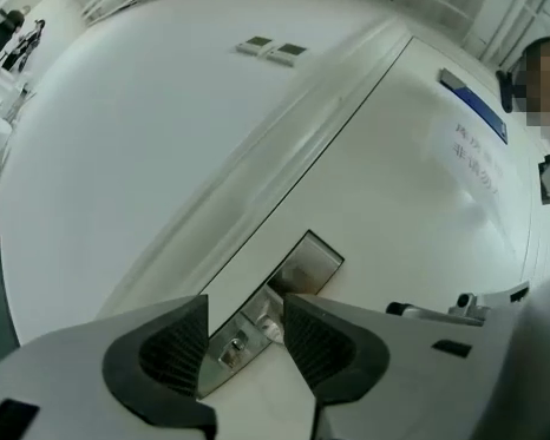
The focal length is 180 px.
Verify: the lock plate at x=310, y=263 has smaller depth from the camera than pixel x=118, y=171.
Yep
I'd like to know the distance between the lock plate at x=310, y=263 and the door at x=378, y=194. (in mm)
160 millimeters
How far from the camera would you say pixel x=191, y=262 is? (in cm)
25.3 centimeters
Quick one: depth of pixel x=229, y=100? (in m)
0.328 meters
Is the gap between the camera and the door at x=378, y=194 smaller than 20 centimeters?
Nope
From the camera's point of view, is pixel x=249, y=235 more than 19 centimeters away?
Yep
